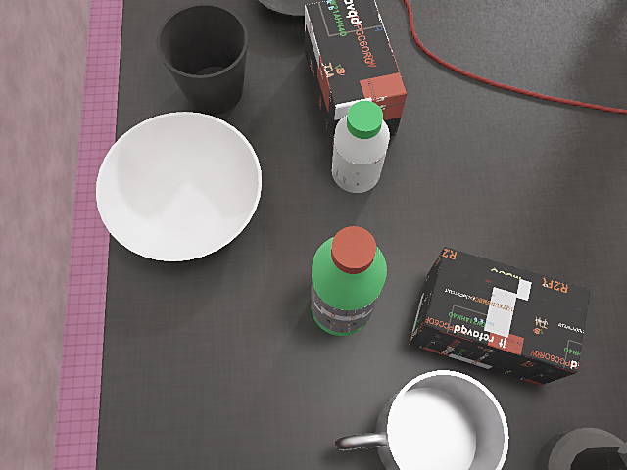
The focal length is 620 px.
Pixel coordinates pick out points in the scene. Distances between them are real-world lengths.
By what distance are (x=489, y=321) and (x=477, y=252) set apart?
0.117 m

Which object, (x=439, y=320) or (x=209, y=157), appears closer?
(x=439, y=320)

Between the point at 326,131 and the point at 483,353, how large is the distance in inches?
10.57

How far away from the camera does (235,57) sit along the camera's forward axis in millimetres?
623

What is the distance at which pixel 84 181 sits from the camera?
1378 mm

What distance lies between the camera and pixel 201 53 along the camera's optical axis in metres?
0.630

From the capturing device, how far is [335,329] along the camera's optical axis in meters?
0.532

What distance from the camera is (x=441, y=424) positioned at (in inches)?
20.64

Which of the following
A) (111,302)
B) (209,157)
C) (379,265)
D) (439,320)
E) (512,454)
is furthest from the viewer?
(209,157)

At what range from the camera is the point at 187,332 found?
554 mm

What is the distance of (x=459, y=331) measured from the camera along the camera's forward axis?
18.79 inches

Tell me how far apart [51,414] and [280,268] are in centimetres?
82.0

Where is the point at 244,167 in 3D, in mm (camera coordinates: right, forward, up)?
(-66, 587, 64)

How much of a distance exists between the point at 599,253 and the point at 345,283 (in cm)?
29.0

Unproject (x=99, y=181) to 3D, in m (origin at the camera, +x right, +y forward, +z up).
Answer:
(-0.195, 0.562, 0.049)

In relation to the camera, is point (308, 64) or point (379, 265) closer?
point (379, 265)

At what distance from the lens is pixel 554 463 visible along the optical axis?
48.5 centimetres
